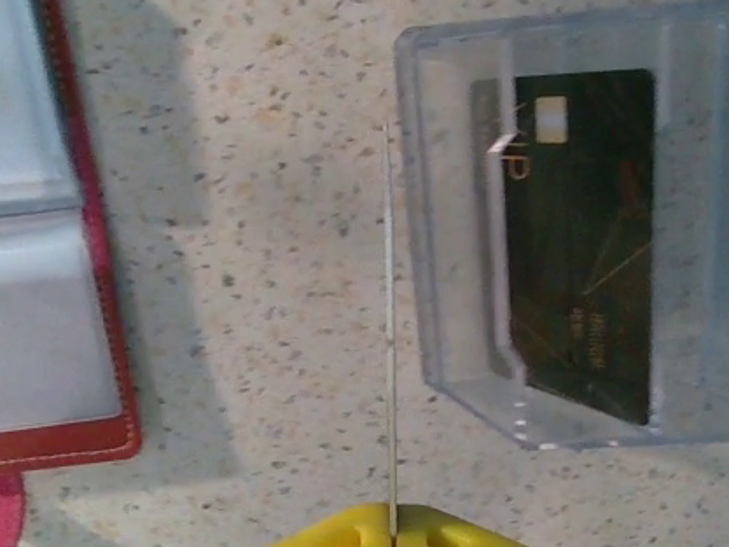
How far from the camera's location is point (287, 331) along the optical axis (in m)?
0.207

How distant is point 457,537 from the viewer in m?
0.078

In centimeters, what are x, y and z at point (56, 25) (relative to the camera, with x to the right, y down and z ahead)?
(-7.9, -6.3, 17.7)

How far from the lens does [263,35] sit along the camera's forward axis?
0.600ft

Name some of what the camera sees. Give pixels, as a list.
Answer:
- thin card (392, 313)

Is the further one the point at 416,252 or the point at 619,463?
the point at 619,463

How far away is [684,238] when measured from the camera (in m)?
0.206

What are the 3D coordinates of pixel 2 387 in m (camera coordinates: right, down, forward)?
(-0.102, 0.032, 0.195)

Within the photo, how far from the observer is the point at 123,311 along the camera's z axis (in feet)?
0.662

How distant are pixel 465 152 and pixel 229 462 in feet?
0.396

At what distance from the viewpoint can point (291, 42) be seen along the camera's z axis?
0.184m

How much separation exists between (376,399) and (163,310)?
7.0 centimetres

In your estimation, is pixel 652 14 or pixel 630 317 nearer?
pixel 630 317

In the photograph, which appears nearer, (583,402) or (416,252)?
(583,402)

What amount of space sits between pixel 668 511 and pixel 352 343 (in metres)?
0.129

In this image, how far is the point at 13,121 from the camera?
173mm

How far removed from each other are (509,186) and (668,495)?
0.433ft

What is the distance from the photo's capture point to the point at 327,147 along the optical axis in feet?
0.631
